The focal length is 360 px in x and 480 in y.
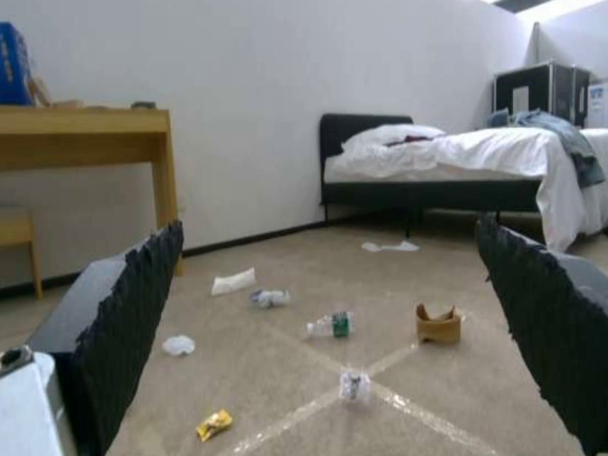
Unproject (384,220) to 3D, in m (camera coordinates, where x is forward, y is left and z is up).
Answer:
(3.624, -0.808, 0.058)

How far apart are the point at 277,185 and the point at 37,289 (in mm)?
1835

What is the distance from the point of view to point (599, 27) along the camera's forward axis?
5.530m

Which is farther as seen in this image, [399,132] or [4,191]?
[399,132]

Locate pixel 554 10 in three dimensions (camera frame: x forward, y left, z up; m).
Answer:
(6.003, -4.136, 2.704)

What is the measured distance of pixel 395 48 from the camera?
412.3 cm

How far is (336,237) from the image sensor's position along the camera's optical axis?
302.1 cm

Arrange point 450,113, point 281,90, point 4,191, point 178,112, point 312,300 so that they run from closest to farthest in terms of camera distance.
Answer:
point 312,300, point 4,191, point 178,112, point 281,90, point 450,113

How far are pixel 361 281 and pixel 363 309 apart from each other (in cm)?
37.9

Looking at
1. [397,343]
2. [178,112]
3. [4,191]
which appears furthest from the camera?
[178,112]

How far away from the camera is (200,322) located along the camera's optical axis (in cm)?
154.3

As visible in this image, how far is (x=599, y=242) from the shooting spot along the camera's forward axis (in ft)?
7.090

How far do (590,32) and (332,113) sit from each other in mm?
4847

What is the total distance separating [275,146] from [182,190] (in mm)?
876

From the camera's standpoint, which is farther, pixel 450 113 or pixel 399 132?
pixel 450 113

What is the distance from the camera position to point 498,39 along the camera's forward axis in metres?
5.544

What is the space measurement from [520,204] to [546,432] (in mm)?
1630

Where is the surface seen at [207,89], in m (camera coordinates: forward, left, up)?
(2.825, 0.753, 0.810)

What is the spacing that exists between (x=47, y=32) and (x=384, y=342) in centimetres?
239.7

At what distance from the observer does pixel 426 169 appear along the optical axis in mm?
2624

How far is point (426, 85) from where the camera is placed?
448.4cm

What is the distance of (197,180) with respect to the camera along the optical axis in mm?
2798

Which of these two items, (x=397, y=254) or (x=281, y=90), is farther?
(x=281, y=90)
